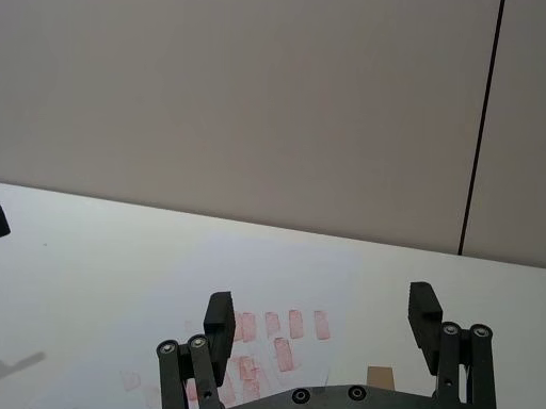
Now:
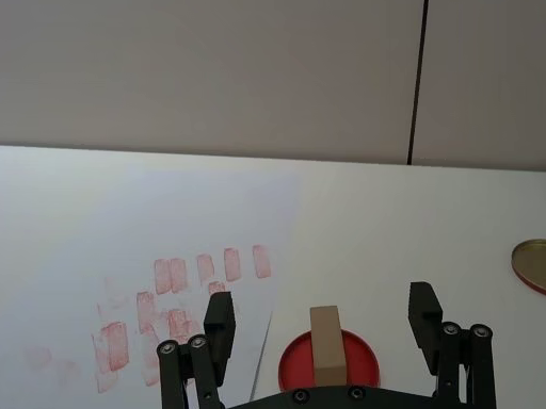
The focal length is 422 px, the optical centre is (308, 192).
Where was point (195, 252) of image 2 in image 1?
[264, 310]
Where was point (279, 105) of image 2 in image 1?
[346, 191]
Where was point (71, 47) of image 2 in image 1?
[181, 128]
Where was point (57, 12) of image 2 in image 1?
[176, 100]
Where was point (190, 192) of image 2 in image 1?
[261, 257]
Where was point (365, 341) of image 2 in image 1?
hidden
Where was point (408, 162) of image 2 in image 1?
[459, 253]
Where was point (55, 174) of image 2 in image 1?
[149, 229]
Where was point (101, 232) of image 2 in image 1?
[185, 283]
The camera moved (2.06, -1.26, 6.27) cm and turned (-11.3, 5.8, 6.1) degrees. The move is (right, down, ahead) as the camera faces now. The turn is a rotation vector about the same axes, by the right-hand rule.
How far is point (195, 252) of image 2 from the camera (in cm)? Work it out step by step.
Same point in image 1: (264, 310)
Lens distortion: small
Corrected for the turn = (264, 310) rotated by (11.3, -5.8, -6.1) degrees = (231, 231)
Disparity in x = 231 - 195 = 36 px
Pixels from centre = 231 - 308 = -77 px
Depth = (focal length × move right - pixels from centre × move ahead) / disparity = (422 × 2.06 - (-77) × 6.27) / 36 = (869.32 - (-482.79)) / 36 = 1352.11 / 36 = 37.6 cm
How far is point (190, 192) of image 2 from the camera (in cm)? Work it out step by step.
Same point in image 1: (261, 257)
Lens distortion: small
Corrected for the turn = (261, 257) rotated by (11.3, -5.8, -6.1) degrees = (221, 181)
Disparity in x = 221 - 190 = 31 px
Pixels from centre = 221 - 308 = -87 px
Depth = (focal length × move right - pixels from centre × move ahead) / disparity = (422 × 2.06 - (-87) × 6.27) / 31 = (869.32 - (-545.49)) / 31 = 1414.81 / 31 = 45.6 cm
